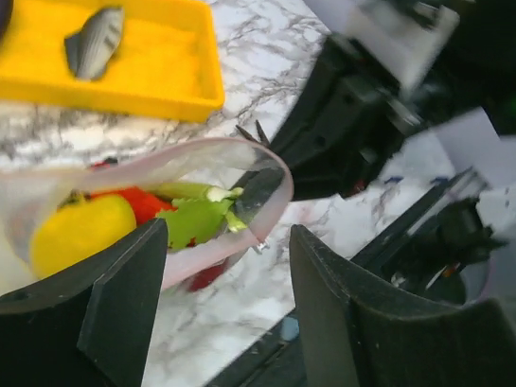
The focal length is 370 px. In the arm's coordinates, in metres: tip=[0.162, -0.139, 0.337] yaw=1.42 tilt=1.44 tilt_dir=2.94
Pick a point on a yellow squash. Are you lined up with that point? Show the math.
Yellow squash: pixel (78, 232)
Going straight down, the gripper lands at: (122, 349)
Error right in the image: about -0.064 m
Error up in the image: about 0.060 m
Image right, in the arm's axes = (cos(yaw), sin(yaw)) = (cos(1.42), sin(1.42)) = (0.150, 0.989)
Image up, in the arm's axes = (-sin(yaw), cos(yaw)) = (-0.989, 0.150)
Move = error right * image right + error up * image up = -0.064 * (0.150, 0.989) + 0.060 * (-0.989, 0.150) = (-0.069, -0.054) m
Target = tip + move = (0.162, -0.139) + (-0.069, -0.054) = (0.093, -0.193) m
Distance to move = sqrt((-0.069)^2 + (-0.054)^2) = 0.088 m
Lined up (within 0.02 m)? 0.088 >= 0.02, so no
